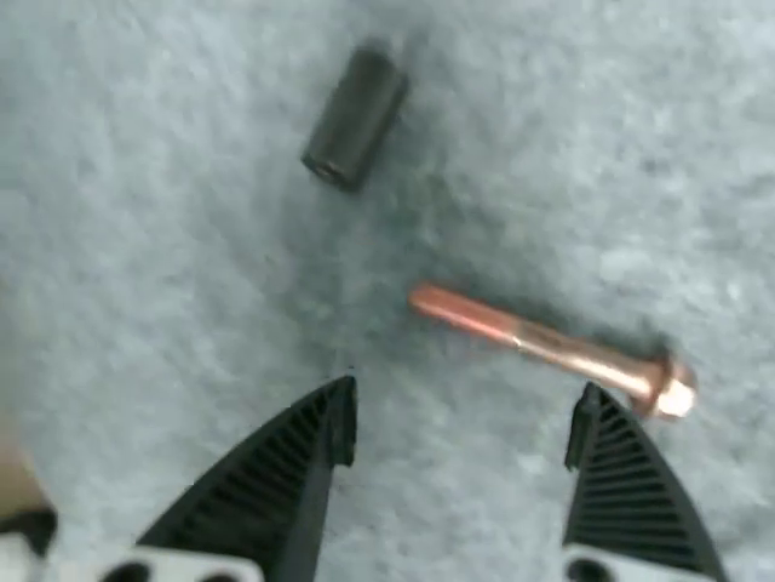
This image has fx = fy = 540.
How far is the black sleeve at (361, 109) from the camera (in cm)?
14.4
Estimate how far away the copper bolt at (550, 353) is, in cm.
13.4
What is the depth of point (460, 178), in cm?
15.6
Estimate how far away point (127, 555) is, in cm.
7.0
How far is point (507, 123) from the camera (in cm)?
15.7
